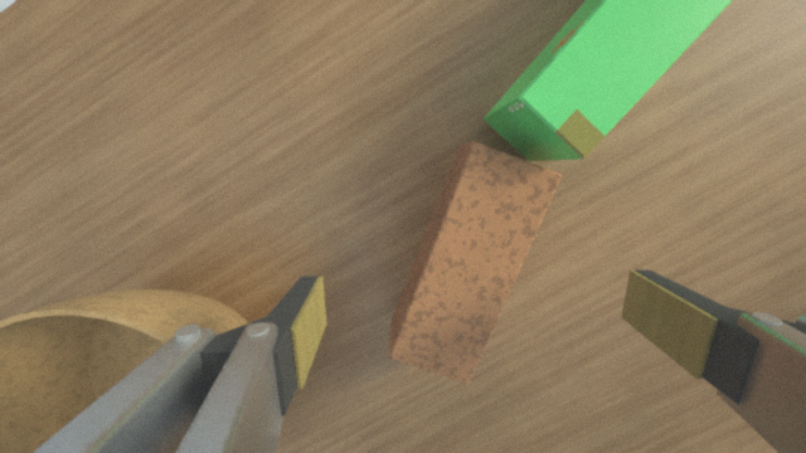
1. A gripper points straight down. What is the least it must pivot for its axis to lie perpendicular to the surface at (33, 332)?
78 degrees
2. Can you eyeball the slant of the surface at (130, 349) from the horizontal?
0 degrees
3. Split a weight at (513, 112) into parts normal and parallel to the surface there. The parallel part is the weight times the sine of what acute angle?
90 degrees
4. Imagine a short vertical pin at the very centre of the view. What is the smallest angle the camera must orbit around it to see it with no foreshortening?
80 degrees
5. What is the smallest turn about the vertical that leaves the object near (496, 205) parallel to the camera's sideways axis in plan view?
70 degrees
